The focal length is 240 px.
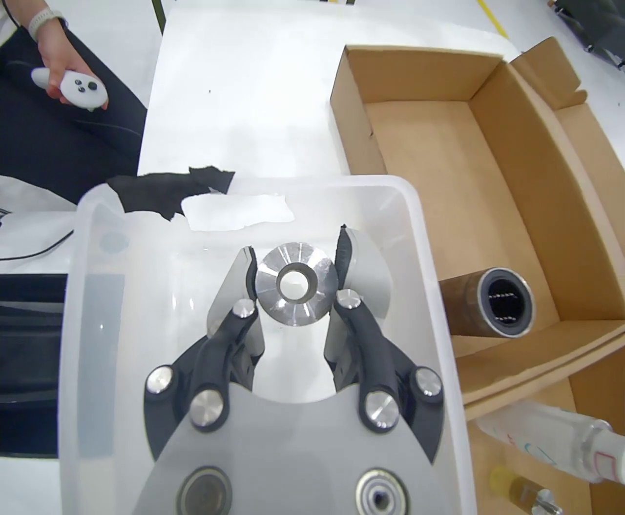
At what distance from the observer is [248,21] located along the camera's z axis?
1.052 feet

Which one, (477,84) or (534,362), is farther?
(477,84)

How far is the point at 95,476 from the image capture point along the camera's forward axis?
10.4 centimetres

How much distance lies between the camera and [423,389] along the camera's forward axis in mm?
65

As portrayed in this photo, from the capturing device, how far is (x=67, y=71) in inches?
14.40

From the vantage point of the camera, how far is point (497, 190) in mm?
272

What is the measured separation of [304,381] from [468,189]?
0.277 m

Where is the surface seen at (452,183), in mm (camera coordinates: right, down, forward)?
(176, -75, 267)

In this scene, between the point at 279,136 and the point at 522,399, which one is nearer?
the point at 522,399

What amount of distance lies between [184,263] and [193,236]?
2.6cm

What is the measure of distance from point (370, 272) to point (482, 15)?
2635 millimetres

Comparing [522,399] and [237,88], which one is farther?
[237,88]

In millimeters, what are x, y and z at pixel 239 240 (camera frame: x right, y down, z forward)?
(-61, -6, 223)

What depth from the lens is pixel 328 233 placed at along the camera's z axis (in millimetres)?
225

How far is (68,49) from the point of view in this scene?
0.366 m

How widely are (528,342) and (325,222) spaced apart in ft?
0.748

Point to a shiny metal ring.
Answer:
(320, 293)

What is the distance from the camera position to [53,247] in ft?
1.372
